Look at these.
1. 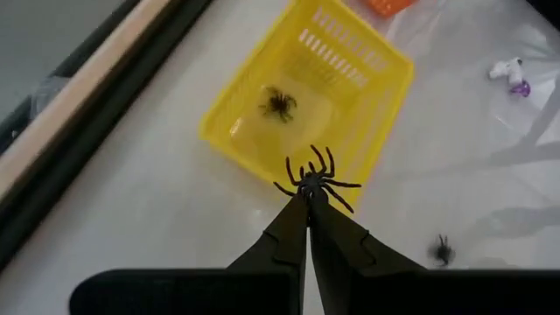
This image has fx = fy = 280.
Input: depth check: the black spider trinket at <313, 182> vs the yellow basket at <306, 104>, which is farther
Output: Checking the black spider trinket at <313, 182> against the yellow basket at <306, 104>, the farther from the camera turns out to be the yellow basket.
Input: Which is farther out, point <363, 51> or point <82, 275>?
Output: For point <363, 51> versus point <82, 275>, the deeper object is point <363, 51>.
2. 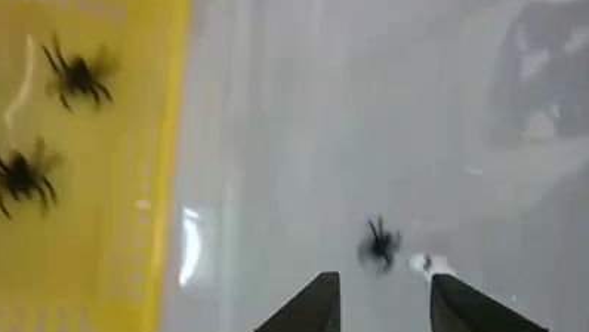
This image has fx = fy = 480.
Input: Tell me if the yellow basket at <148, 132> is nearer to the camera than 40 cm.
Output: yep
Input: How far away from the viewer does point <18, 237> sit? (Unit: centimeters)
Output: Relative to the camera, point <18, 237> sits at a depth of 20.4 cm.
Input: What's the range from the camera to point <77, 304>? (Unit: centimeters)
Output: The z-distance from the camera to point <77, 304> is 20.1 cm.
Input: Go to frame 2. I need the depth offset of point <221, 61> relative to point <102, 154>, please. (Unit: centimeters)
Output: Point <221, 61> is more remote from the camera than point <102, 154> by 3.7 cm.
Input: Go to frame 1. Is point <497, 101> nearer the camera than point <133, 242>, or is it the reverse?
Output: Measured from the camera, the closer of point <497, 101> and point <133, 242> is point <133, 242>.
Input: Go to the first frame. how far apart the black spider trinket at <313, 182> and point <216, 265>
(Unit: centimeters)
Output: Taking depth into account, the black spider trinket at <313, 182> and point <216, 265> are 13.0 cm apart.
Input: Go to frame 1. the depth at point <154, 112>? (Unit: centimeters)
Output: The image puts point <154, 112> at a depth of 21.4 cm.
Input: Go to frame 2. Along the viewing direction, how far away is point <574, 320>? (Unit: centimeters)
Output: The image puts point <574, 320> at a depth of 36.4 cm.
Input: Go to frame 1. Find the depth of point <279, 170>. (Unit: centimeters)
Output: The camera depth at point <279, 170> is 23.4 cm.
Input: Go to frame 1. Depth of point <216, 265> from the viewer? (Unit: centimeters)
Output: Looking through the camera, point <216, 265> is about 20.9 cm away.
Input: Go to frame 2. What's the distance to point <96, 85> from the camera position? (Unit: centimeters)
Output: Looking through the camera, point <96, 85> is about 22.7 cm away.
